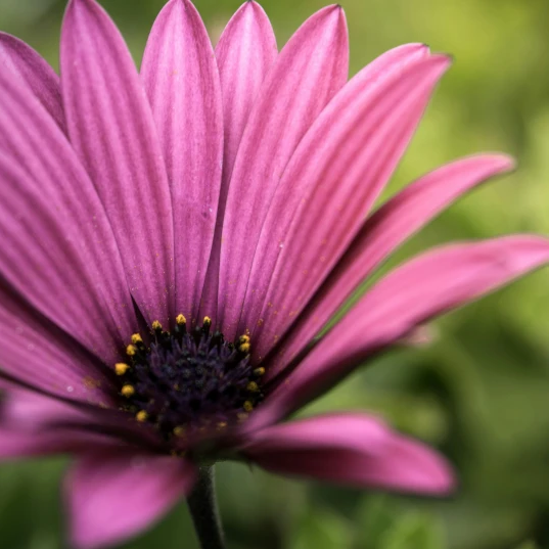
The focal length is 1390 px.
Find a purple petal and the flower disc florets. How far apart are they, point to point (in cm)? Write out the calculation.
Purple petal: at (276, 141), depth ~ 11.9 cm
Flower disc florets: at (188, 378), depth ~ 13.1 cm
Gap across the image ~ 2.2 cm
Depth gap = 13.1 - 11.9 = 1.2 cm
Distance = sqrt(gap across the image**2 + depth gap**2) = sqrt(2.2**2 + 1.2**2) = 2.5 cm
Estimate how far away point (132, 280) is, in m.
0.128
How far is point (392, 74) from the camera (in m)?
0.112
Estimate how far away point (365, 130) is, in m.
0.112
